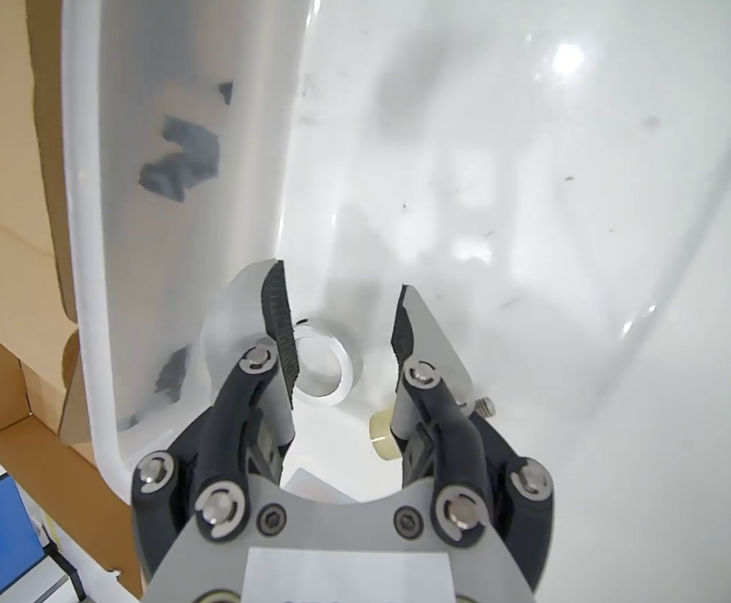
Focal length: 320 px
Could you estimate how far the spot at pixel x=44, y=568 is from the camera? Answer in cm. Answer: 254.8
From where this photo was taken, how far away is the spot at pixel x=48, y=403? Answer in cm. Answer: 33.5
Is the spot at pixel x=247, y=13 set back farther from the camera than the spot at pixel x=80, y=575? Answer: nope
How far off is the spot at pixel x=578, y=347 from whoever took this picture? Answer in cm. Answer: 14.4
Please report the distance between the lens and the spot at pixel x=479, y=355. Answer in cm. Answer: 15.8
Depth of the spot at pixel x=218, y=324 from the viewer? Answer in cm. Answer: 10.0
